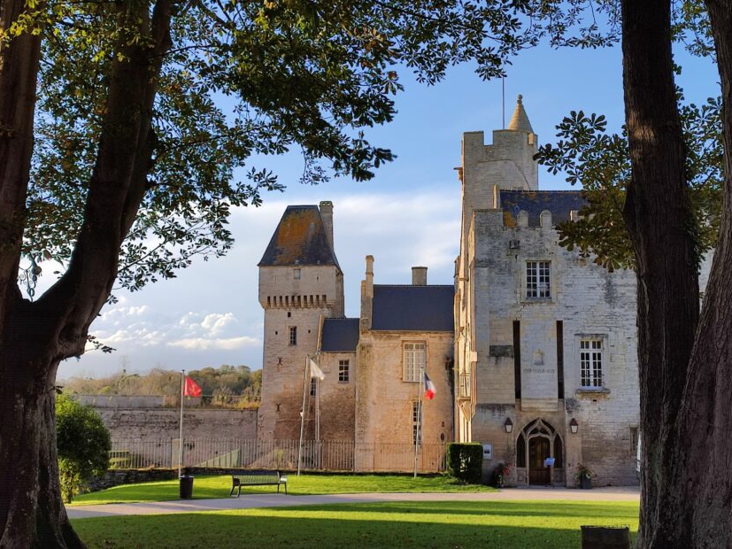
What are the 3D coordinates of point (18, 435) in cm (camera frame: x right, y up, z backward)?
(-386, -178, -921)

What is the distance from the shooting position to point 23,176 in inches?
380

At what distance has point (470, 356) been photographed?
32806 mm

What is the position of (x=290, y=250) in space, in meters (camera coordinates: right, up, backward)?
(-4.59, 1.49, -50.66)

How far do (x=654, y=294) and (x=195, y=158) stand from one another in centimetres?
648

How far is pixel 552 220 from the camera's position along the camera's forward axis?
31.9m

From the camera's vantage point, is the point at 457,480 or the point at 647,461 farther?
the point at 457,480

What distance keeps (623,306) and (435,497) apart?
12.4m

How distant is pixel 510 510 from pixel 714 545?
11.7m

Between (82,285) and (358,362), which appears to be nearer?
(82,285)

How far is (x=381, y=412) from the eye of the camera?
42155 mm

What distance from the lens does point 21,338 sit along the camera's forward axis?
30.9 ft

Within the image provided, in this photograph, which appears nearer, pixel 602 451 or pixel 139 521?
pixel 139 521

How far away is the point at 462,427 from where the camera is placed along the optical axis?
1448 inches

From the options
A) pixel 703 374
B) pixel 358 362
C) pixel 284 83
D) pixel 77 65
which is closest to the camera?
pixel 703 374

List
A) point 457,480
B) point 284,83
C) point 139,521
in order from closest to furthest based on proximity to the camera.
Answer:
point 284,83
point 139,521
point 457,480

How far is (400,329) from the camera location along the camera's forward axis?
42872 mm

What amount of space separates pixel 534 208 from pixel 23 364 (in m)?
25.6

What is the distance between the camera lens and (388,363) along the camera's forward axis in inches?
1677

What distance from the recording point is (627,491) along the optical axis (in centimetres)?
2719

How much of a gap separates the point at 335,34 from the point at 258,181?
2400 millimetres

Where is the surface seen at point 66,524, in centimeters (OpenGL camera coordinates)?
(-362, -303, -1005)

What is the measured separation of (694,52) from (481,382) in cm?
2063
